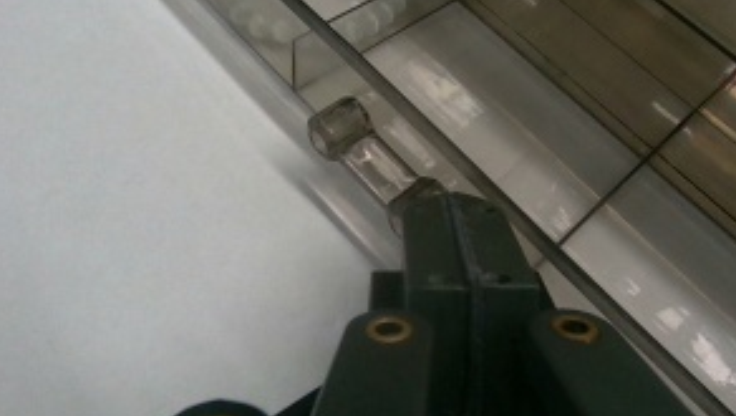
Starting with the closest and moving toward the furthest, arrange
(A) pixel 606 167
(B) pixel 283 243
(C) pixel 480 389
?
(C) pixel 480 389, (B) pixel 283 243, (A) pixel 606 167

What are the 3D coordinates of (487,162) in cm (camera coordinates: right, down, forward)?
(3.1, -1.2, 13.8)

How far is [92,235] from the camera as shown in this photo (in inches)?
4.53

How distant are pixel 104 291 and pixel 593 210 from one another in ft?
0.369

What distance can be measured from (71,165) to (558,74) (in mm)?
125

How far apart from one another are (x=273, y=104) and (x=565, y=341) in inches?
3.84

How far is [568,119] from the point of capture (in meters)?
0.149

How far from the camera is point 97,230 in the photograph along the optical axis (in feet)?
0.379

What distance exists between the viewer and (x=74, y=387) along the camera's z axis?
101mm

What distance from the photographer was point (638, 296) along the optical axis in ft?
0.411

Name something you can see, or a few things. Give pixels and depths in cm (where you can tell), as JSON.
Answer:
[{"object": "box", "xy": [669, 160], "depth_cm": 14.0}, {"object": "small clear drawer knob", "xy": [344, 129]}]

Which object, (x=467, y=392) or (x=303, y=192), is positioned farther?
(x=303, y=192)

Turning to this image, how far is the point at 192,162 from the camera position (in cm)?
12.6

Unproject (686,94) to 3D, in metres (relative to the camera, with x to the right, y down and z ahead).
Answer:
(0.077, -0.028, 0.128)

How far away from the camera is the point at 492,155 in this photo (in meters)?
0.139

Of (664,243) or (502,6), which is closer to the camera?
(664,243)

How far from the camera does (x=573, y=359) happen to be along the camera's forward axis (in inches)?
2.33
